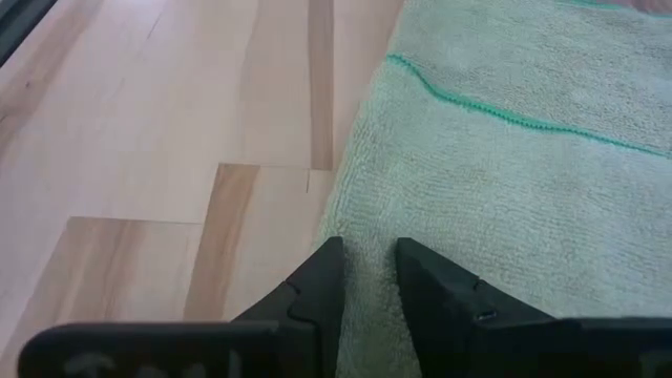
### Find the distance between pixel <101, 104> and the camera.
~13.7 centimetres.

### Find the distance between pixel <194, 238> and the camera.
~11.2 centimetres.

### Find the distance between pixel <587, 268> and the camera.
~12.2 centimetres.

